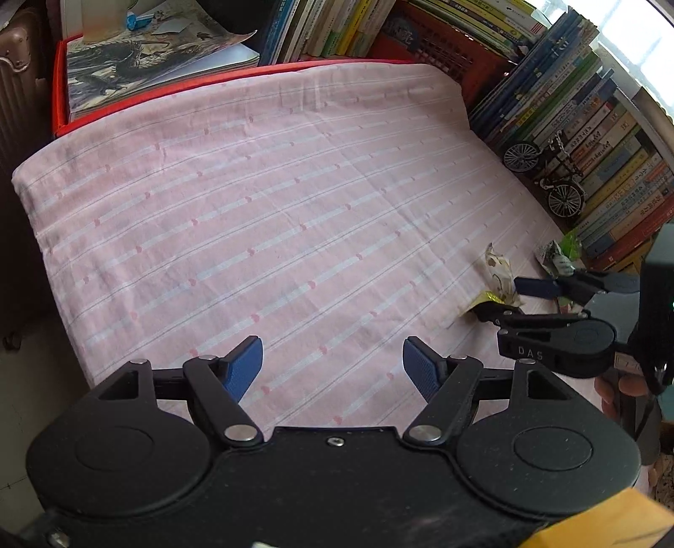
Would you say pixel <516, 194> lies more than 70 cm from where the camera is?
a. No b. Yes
a.
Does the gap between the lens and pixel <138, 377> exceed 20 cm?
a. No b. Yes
a.
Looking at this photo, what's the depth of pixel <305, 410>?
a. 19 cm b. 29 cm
a.
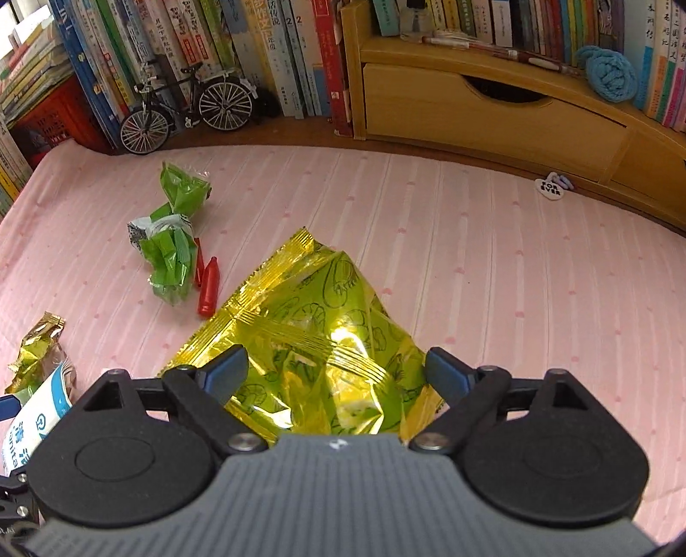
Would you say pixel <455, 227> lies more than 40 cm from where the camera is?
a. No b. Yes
a.
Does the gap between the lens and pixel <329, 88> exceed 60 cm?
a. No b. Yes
a.
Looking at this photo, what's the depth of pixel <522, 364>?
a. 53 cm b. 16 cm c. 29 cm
b.
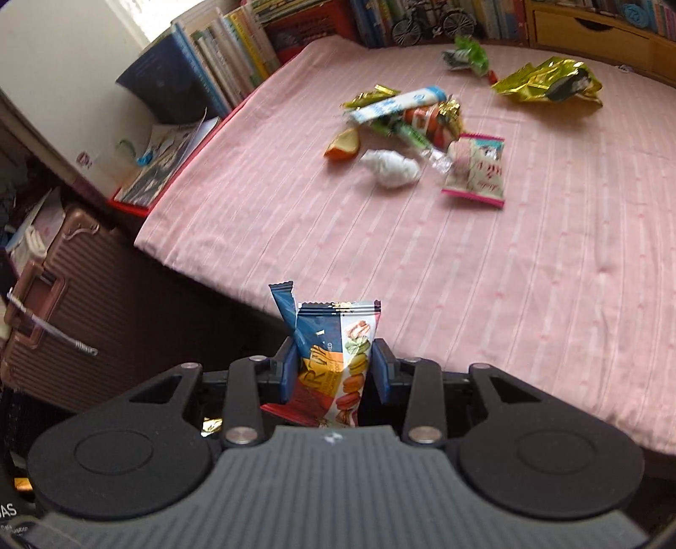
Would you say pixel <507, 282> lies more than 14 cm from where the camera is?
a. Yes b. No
a.
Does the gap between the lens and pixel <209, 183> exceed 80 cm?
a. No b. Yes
a.
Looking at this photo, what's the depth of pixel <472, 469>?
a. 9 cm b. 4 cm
b.
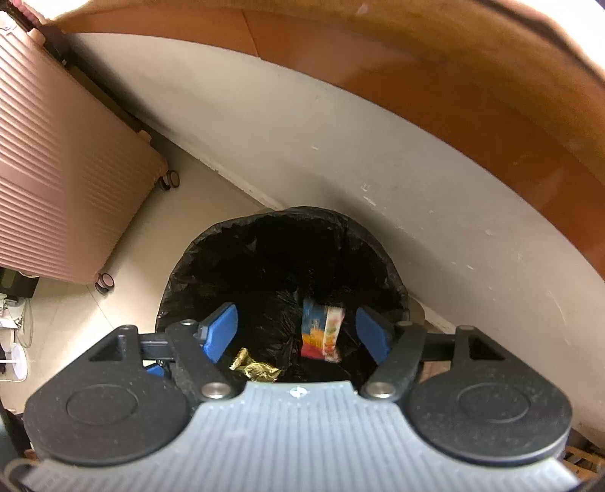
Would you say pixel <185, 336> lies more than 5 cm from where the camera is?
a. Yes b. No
a.
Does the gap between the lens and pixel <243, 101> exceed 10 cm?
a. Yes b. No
a.
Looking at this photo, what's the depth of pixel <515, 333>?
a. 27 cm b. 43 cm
a.
